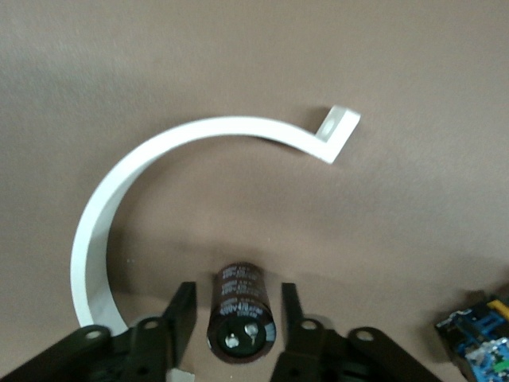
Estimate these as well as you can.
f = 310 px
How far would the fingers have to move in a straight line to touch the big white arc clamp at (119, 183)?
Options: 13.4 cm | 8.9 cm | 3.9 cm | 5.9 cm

8.9 cm

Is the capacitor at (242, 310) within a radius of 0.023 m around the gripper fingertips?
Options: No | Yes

No

